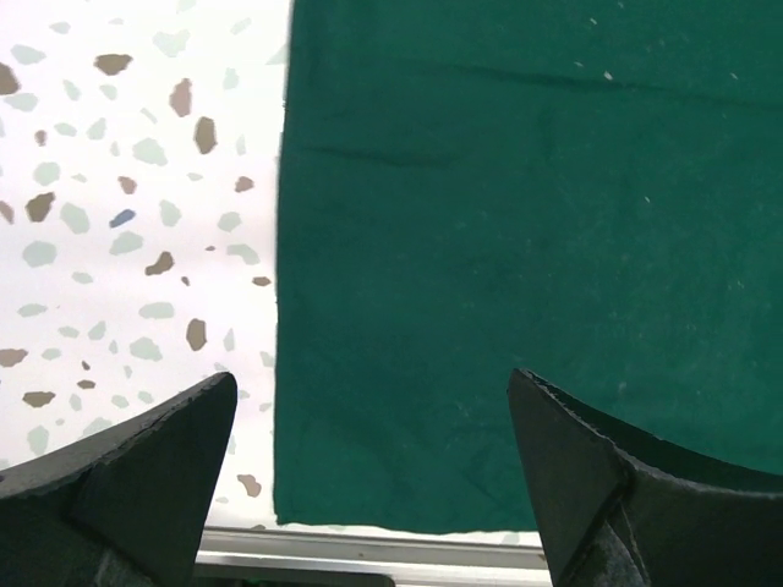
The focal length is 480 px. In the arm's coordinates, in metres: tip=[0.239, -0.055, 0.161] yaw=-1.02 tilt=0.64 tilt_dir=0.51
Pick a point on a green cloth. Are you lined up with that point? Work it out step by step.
Green cloth: at (536, 186)
Going straight down, the gripper lands at: (373, 289)
Offset right in the image ~ 0.096 m
Offset up in the image ~ 0.063 m
Image right, in the arm's axes = (cos(yaw), sin(yaw)) = (cos(-1.02), sin(-1.02)) = (0.523, -0.852)
Image up, in the arm's axes = (-sin(yaw), cos(yaw)) = (0.852, 0.523)
Move = offset right * image right + offset up * image up = 0.096 * (0.523, -0.852) + 0.063 * (0.852, 0.523) = (0.104, -0.049) m
New position = tip + move = (0.239, -0.055) + (0.104, -0.049) = (0.343, -0.104) m
Length of the move = sqrt(0.104**2 + (-0.049)**2) = 0.115 m
Lined up (within 0.02 m)? 0.115 >= 0.02, so no
